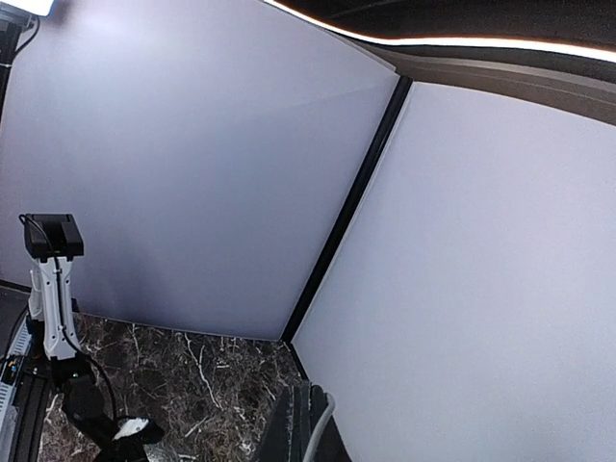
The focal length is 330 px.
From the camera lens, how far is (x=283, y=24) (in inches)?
27.69

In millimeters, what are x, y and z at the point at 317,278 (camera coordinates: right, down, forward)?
(59, 151, 1059)

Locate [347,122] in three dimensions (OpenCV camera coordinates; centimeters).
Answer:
(13.7, -30.4, 88.1)

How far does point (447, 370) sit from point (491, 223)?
11.98 inches

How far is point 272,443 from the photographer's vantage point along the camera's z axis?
0.06 meters

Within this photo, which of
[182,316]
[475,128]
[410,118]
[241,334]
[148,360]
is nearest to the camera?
[475,128]

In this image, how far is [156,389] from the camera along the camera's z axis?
2.288ft

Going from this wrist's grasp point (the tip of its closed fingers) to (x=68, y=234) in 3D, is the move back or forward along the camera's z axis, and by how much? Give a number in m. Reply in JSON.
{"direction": "forward", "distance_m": 0.358}

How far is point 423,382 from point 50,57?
1.11 meters

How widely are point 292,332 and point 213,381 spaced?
0.39 metres

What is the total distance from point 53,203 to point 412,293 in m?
0.92

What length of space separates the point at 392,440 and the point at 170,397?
0.54 meters

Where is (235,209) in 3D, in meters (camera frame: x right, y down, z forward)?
(-0.172, -0.061, 0.884)

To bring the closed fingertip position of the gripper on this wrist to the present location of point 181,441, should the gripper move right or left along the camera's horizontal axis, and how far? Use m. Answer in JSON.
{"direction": "left", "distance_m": 0.260}

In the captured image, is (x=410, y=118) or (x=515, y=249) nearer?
(x=515, y=249)

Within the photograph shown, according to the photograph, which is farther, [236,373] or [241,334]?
[241,334]

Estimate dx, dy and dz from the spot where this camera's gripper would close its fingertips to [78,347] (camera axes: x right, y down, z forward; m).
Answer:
(-0.376, 0.146, 0.359)

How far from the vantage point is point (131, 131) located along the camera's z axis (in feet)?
2.29

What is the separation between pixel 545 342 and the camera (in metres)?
0.42

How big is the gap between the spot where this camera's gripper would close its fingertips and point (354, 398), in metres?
0.81

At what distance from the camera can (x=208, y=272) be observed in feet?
3.09

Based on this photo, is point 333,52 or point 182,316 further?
point 182,316

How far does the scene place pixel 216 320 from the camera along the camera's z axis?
3.359 ft

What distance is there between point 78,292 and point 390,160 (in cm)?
98.7

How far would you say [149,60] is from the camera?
63.9 cm

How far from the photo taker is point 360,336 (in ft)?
2.74

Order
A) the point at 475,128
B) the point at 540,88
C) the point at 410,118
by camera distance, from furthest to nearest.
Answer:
1. the point at 410,118
2. the point at 475,128
3. the point at 540,88
